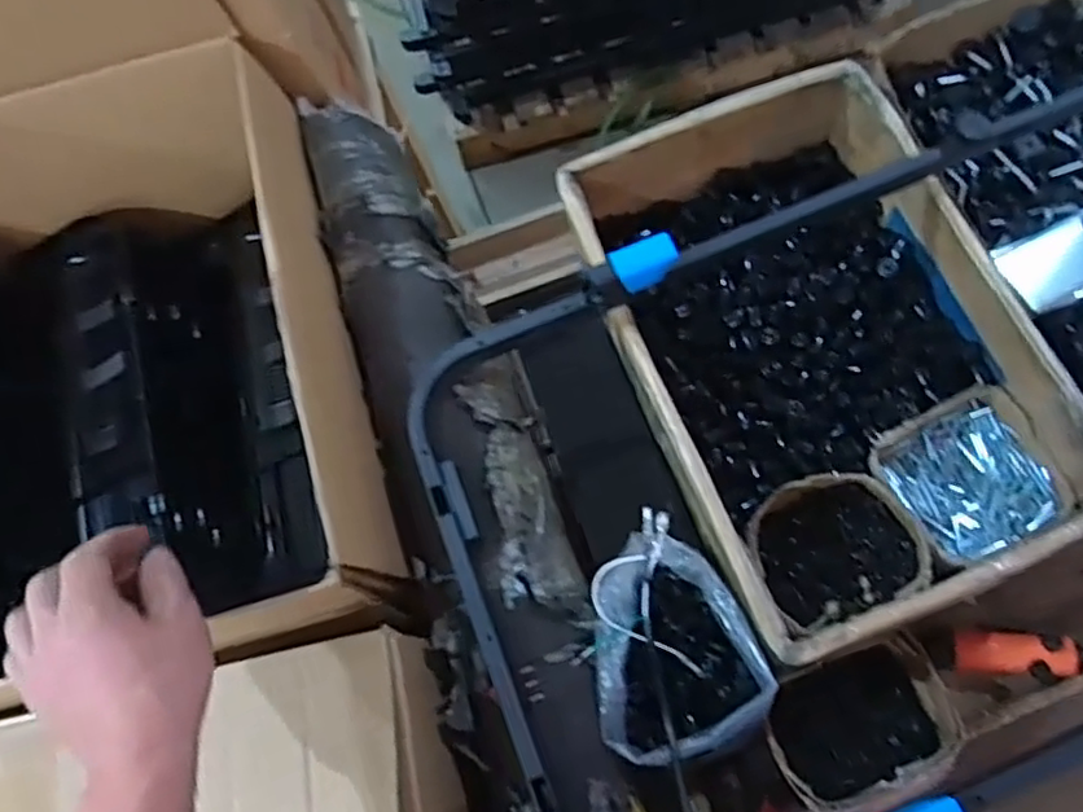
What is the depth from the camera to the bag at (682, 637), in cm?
64.9
